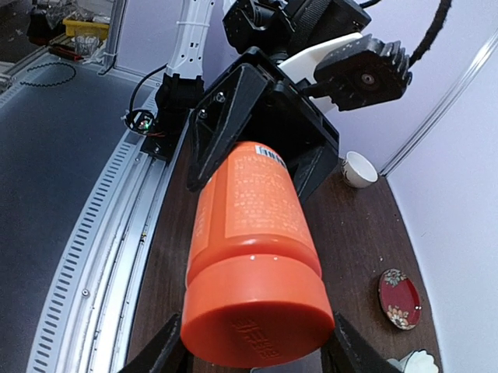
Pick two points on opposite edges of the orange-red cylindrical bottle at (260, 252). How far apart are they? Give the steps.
Real size ≈ 4.5 cm
Edge pixels: (187, 271), (311, 240)
Size in the image = √((311 − 187)² + (271 − 240)²) = 128 px
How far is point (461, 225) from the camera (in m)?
0.574
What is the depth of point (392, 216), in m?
0.744
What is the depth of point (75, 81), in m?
0.552
